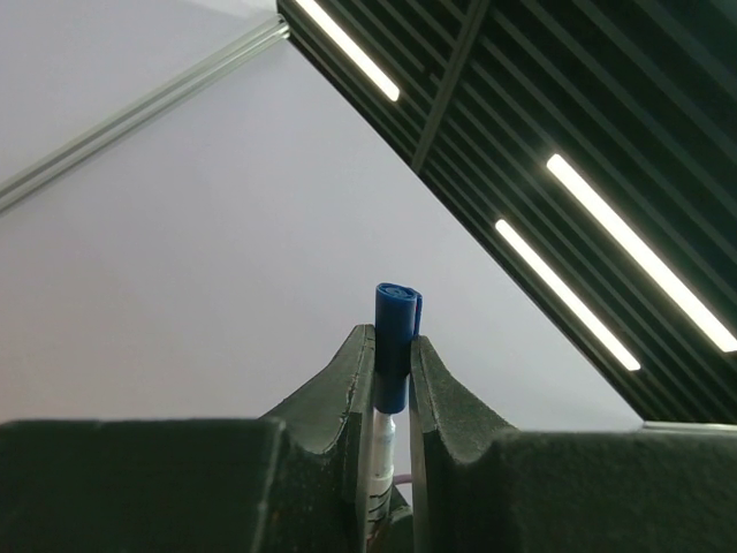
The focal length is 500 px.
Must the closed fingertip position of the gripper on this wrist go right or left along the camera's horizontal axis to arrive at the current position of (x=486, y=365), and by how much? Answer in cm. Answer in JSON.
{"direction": "right", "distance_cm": 19.5}

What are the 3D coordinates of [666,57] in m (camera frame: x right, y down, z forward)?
(0.897, -0.660, 1.442)

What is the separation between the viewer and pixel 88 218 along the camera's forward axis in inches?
33.06

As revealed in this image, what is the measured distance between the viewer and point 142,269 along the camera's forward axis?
828 millimetres

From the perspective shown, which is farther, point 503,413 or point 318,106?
point 318,106

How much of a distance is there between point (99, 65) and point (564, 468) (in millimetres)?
916

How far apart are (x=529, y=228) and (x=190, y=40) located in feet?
6.47

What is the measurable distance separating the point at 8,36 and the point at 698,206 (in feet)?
6.23

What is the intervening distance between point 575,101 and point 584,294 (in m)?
1.04

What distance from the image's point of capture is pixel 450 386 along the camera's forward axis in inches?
3.86

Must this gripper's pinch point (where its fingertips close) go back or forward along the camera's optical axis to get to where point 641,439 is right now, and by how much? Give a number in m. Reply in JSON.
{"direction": "back", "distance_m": 0.116}

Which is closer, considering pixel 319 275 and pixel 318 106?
pixel 319 275

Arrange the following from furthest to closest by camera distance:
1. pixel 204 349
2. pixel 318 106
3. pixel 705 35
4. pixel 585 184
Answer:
pixel 585 184
pixel 705 35
pixel 318 106
pixel 204 349

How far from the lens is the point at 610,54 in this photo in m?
1.58

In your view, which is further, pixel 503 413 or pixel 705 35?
pixel 705 35

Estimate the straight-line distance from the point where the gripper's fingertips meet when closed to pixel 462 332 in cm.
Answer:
72.0

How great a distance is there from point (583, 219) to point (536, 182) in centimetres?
26.9

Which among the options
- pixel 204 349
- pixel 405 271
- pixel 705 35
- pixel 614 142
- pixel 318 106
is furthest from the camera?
pixel 614 142

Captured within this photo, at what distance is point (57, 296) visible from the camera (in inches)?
31.67

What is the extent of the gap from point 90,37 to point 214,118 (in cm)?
22.2

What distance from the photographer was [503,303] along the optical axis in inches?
34.13

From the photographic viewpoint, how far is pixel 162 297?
0.82 metres

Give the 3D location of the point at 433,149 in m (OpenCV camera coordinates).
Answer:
(0.358, -0.690, 2.695)

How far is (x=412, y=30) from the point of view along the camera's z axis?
2191mm

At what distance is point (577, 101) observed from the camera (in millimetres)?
1803

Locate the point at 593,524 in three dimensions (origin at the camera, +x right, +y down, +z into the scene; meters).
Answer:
(0.014, 0.015, 0.029)

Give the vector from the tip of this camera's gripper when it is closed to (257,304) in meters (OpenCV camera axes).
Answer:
(-0.189, 0.027, 0.681)
